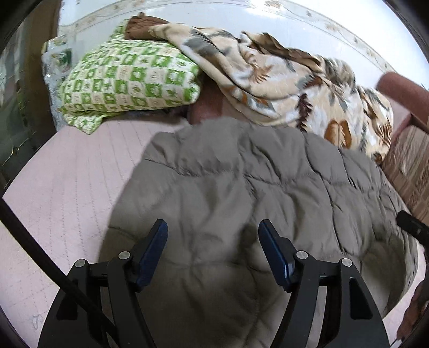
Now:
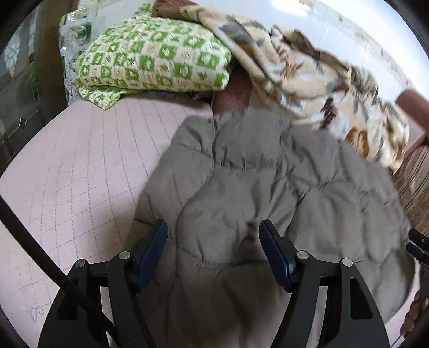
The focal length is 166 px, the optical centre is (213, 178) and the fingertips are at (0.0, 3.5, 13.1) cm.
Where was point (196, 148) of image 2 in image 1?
[161, 161]
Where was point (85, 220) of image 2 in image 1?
[75, 236]
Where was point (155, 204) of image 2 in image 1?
[126, 215]
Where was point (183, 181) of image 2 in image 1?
[148, 193]
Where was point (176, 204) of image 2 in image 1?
[143, 214]
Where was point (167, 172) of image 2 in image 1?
[135, 186]
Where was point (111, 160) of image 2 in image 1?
[95, 180]
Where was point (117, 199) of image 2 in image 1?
[101, 215]
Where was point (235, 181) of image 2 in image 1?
[193, 187]
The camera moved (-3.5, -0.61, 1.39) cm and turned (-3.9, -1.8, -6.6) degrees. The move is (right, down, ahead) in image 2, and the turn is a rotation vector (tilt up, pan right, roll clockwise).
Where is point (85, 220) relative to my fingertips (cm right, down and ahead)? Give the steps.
Same point in image 1: (75, 236)
Lens distortion: too large to triangulate
Estimated depth ≈ 16.9 cm
Right of the camera ≈ -17.4 cm
Down from the camera ≈ 5.7 cm
Offset = (right, down, depth) - fingertips = (-17.4, 5.7, 16.9) - (0.0, 3.5, 13.1) = (-17.4, 2.2, 3.8) cm
Between the fingers? no
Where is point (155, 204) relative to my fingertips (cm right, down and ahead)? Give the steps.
Same point in image 1: (126, 215)
Lens distortion: too large to triangulate
Estimated depth ≈ 13.6 cm
Right of the camera ≈ -5.1 cm
Down from the camera ≈ 2.2 cm
Offset = (right, down, depth) - fingertips = (-5.1, 2.2, 13.6) - (0.0, 3.5, 13.1) = (-5.1, -1.3, 0.5) cm
Between the fingers? no
